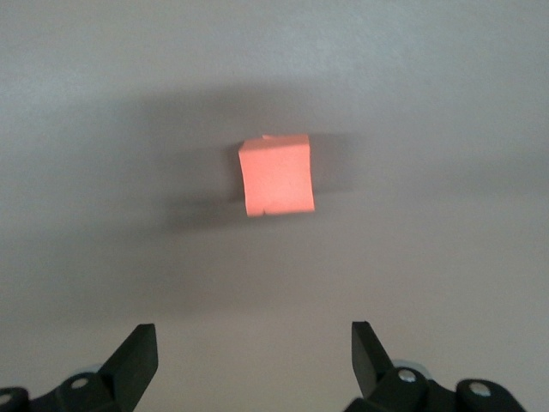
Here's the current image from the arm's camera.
Between the point at column 454, row 148 and the point at column 366, row 285, what's closest to the camera?
Answer: the point at column 454, row 148
I want the one farther from the camera, the point at column 449, row 134 or the point at column 172, row 342.
Answer: the point at column 172, row 342
Can you tell how far the point at column 202, row 344 is from the camera?
Answer: 423 millimeters
How distant is the point at column 172, row 342 from the point at column 325, row 139?
Answer: 315 millimeters
What's the z-distance of the point at column 474, row 250 from the camera?
Answer: 374 millimeters
In this photo, does the point at column 325, row 139 lie less than 100 millimeters from the point the shot was taken from?
Answer: no
